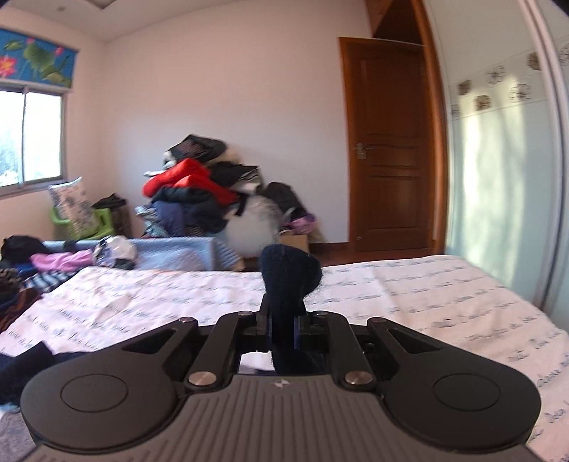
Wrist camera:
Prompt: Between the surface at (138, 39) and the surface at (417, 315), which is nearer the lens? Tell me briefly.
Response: The surface at (417, 315), by the look of it.

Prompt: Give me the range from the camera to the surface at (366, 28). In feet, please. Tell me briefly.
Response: 6.4 ft.

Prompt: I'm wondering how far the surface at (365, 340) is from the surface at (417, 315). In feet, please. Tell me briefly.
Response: Straight line: 1.3 ft.

